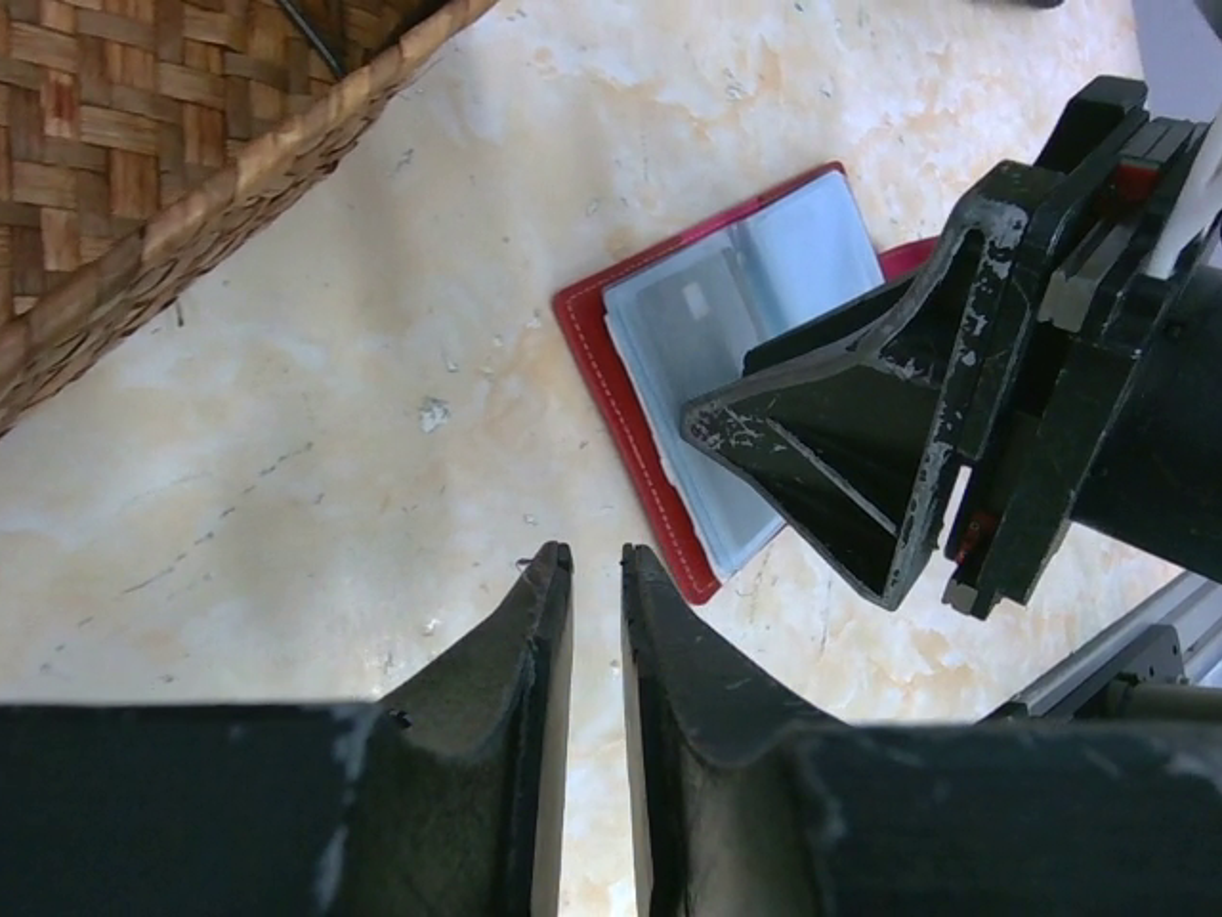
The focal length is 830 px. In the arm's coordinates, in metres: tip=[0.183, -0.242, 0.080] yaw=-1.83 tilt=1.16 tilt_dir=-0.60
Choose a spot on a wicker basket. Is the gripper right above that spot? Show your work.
Wicker basket: pixel (39, 151)
Where the gripper would land: (424, 574)
Gap right in the picture ≈ -0.088 m
Gap up in the picture ≈ 0.079 m
Picture right, in the arm's axes = (cos(yaw), sin(yaw)) = (cos(-1.83), sin(-1.83)) = (-0.256, -0.967)
Picture up, in the arm's axes = (-sin(yaw), cos(yaw)) = (0.967, -0.256)
Move = gap right × picture right + gap up × picture up = -0.088 × (-0.256, -0.967) + 0.079 × (0.967, -0.256) = (0.099, 0.065) m
New position = tip + move = (0.183, -0.242) + (0.099, 0.065) = (0.282, -0.177) m
Distance to move = √(0.099² + 0.065²) = 0.118 m
Lined up (within 0.02 m)? 0.118 ≥ 0.02, so no
